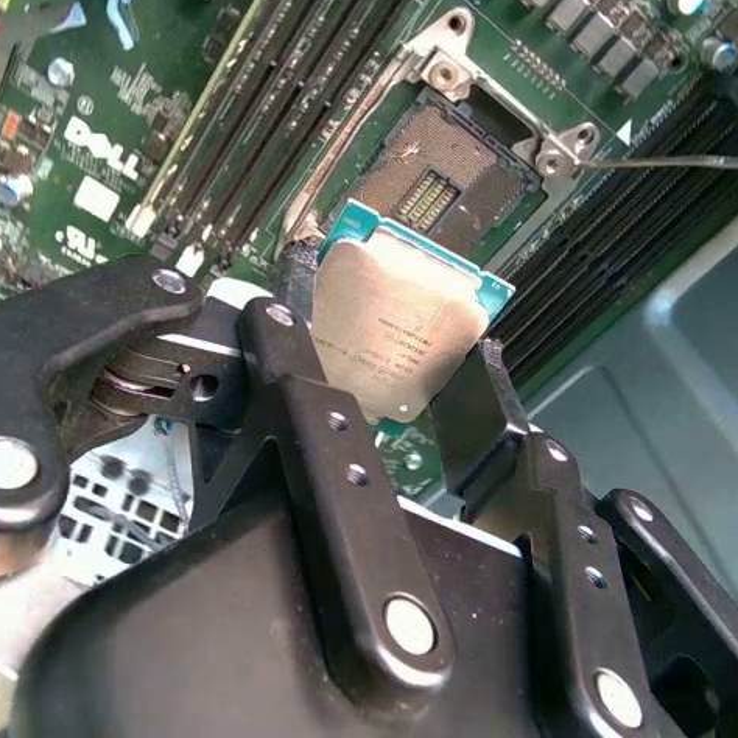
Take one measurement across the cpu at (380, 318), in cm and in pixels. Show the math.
Actual size: about 4.1 cm
Opposite edges: (315, 281), (461, 363)
Size in the image = sqrt((461 - 315)^2 + (363 - 281)^2) = 167 px
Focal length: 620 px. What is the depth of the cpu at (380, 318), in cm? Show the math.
Depth = focal length * actual size / size in the image = 620 * 4.1 / 167 = 15.2 cm
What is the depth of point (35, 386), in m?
0.070
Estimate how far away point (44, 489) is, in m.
0.060
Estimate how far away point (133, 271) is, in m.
0.101
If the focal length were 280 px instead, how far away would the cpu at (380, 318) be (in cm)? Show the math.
Depth = focal length * actual size / size in the image = 280 * 4.1 / 167 = 6.9 cm
